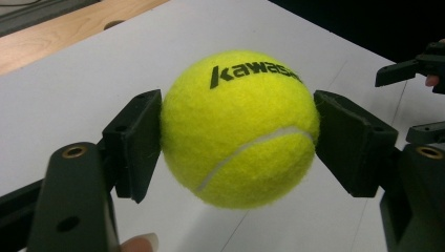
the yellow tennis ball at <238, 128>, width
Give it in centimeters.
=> around 5.5 cm
